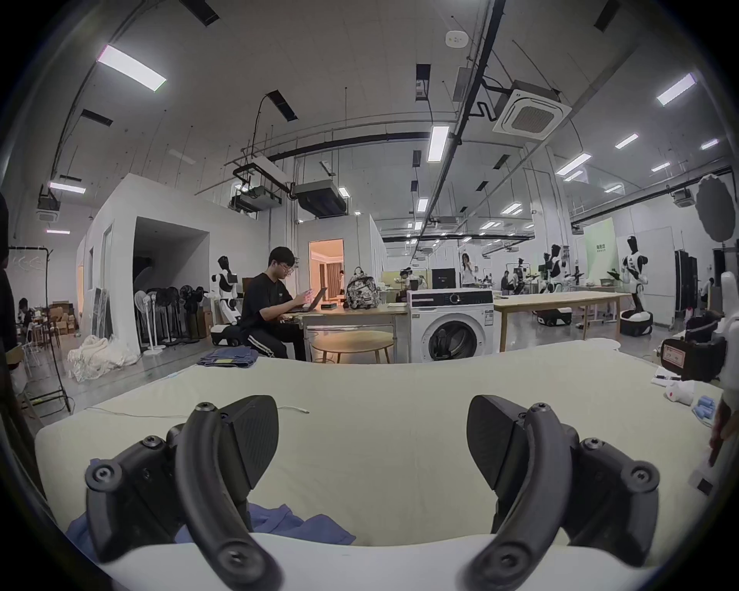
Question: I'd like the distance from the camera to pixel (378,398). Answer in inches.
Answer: 24.6

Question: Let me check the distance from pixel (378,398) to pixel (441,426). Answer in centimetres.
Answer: 22.5

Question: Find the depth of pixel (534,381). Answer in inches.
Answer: 22.6

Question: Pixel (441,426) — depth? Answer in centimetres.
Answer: 45.6

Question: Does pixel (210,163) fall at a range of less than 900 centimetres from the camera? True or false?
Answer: true

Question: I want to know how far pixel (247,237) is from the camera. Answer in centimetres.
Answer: 538.3

